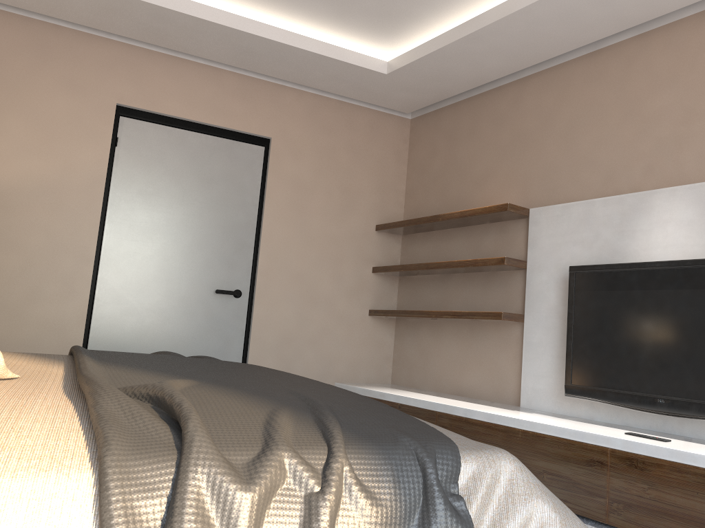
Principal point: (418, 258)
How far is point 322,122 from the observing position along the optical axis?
452 cm

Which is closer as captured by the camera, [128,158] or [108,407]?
[108,407]

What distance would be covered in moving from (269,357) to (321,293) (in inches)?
23.0

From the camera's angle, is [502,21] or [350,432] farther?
[502,21]

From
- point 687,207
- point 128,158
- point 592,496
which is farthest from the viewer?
point 128,158

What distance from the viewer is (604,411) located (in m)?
3.14

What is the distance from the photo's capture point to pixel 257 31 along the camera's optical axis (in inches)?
145

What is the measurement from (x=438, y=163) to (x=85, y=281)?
2.50 metres

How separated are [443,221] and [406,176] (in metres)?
0.90

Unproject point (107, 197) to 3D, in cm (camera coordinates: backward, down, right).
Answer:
(-381, -38, -196)

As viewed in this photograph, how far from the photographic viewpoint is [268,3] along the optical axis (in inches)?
143

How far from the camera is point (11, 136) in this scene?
140 inches

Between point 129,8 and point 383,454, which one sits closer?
point 383,454

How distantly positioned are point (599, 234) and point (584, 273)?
0.88 feet

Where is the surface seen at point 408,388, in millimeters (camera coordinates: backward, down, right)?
(-4321, 935, -76)

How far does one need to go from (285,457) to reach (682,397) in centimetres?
231

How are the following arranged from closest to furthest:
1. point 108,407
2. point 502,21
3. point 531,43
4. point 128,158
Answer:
point 108,407 < point 502,21 < point 531,43 < point 128,158

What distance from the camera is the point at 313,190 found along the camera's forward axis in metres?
4.44

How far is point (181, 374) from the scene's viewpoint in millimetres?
1375

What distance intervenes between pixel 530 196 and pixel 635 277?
1033 millimetres

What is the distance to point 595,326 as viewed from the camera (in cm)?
310

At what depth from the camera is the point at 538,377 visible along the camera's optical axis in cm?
351

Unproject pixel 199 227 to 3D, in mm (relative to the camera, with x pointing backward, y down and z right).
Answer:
(-4083, -203, -1482)
